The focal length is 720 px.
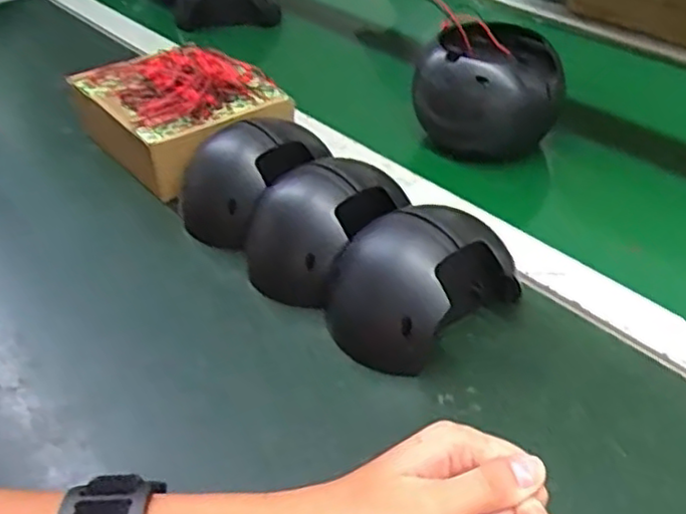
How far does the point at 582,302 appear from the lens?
478mm

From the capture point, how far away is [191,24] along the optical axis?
2.835 feet

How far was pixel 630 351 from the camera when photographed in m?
0.442

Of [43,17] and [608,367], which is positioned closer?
[608,367]

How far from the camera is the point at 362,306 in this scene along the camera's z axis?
1.468ft

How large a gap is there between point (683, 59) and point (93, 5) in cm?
73.4

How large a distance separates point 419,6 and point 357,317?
1.034m

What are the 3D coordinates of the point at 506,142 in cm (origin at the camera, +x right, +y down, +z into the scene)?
(14.4, -10.1, 62.6)

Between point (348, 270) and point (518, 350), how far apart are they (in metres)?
0.119

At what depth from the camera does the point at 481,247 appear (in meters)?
0.433

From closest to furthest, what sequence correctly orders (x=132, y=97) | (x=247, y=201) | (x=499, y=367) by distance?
(x=499, y=367) → (x=247, y=201) → (x=132, y=97)

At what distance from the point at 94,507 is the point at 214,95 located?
0.365 m

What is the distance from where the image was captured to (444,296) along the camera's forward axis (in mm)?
421

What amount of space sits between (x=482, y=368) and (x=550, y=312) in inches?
2.97

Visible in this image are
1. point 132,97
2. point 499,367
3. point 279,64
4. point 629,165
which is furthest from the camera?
point 279,64

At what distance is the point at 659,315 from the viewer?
464mm

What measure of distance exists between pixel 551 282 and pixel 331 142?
0.755ft

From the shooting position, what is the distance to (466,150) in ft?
2.100

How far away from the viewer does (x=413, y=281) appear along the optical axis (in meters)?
0.430

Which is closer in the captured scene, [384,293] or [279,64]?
[384,293]

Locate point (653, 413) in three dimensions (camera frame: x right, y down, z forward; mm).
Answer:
(178, 90, 405)

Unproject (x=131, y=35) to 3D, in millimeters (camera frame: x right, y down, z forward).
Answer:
(-248, -260, 852)

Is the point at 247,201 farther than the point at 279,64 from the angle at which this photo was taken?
No
